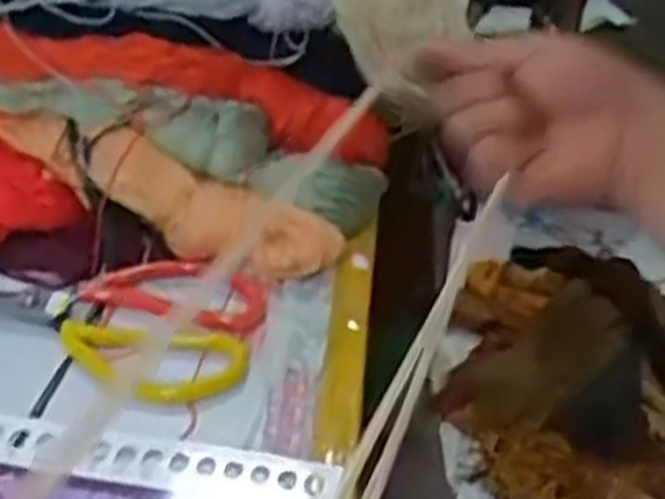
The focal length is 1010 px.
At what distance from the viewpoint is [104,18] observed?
65.6 cm

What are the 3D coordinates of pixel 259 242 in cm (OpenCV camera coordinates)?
(-4.5, -0.5, 62.2)

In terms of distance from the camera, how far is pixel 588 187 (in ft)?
1.58

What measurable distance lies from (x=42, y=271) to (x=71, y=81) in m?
0.12

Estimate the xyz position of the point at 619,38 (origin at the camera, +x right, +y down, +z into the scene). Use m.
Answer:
(0.739, -0.542, 2.552)

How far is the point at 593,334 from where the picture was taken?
4.579 feet

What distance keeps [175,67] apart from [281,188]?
4.34 inches

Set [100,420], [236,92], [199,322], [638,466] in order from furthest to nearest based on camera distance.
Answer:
[638,466]
[236,92]
[199,322]
[100,420]

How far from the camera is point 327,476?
0.50m

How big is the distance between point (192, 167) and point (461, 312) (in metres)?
0.83

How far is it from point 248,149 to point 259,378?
15.3 cm

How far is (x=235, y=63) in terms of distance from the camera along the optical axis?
665mm

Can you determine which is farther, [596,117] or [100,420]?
[100,420]

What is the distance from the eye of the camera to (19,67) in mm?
633

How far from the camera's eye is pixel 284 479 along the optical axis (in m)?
0.49

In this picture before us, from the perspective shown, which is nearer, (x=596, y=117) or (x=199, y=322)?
(x=596, y=117)

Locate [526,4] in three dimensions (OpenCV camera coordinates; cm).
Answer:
(38.7, -48.8, 198.2)

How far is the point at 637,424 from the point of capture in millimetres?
1318

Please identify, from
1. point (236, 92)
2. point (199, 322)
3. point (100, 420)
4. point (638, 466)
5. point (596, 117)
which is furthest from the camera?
point (638, 466)

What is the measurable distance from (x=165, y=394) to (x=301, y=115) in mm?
211

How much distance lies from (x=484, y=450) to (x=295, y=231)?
0.76 m

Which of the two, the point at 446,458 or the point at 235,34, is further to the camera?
the point at 446,458

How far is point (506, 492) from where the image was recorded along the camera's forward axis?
1250 mm
